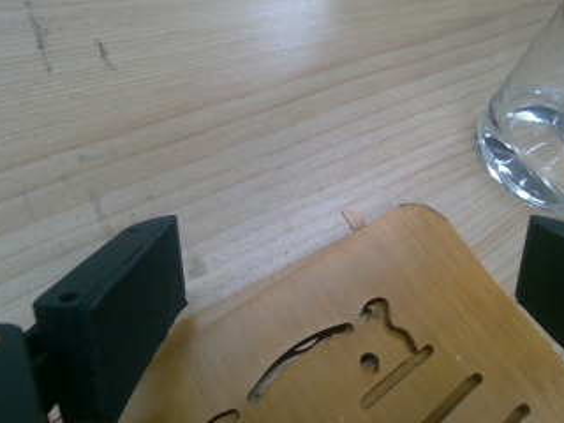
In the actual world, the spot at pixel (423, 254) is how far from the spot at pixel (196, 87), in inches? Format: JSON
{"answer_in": 4.4}

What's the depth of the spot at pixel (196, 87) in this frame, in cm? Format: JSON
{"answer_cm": 16.0}

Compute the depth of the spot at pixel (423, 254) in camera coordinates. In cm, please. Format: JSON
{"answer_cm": 12.9}

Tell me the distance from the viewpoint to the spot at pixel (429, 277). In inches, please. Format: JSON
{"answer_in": 4.9}

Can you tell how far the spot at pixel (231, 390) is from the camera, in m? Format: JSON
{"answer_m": 0.104}

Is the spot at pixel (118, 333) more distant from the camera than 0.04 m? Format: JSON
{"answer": true}

